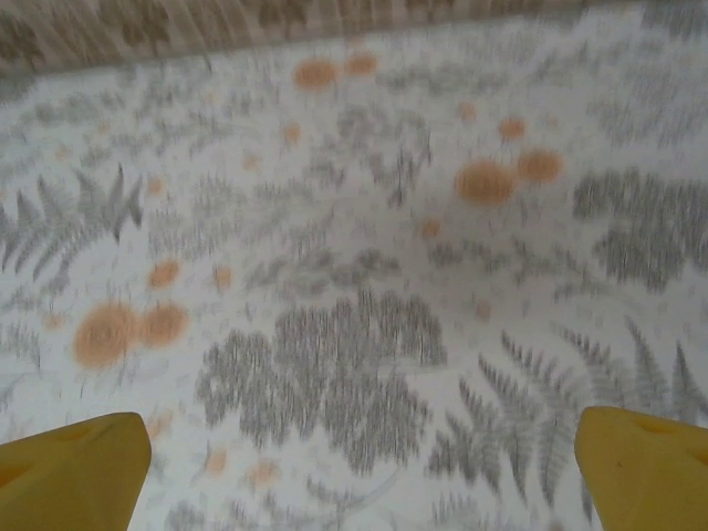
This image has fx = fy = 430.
<question>Would you say the spot at pixel (599, 206) is behind the spot at pixel (662, 361), depth-wise, from the camera's view? Write 1 for yes and 0 for no.</question>
<answer>1</answer>
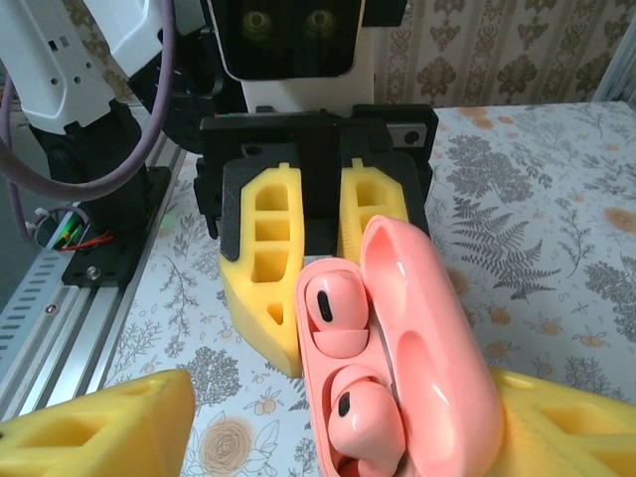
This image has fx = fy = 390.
<question>Would you say the spot at pixel (276, 371) is behind the spot at pixel (425, 368), depth-wise, from the camera's view? Write 1 for yes and 0 for no.</question>
<answer>1</answer>
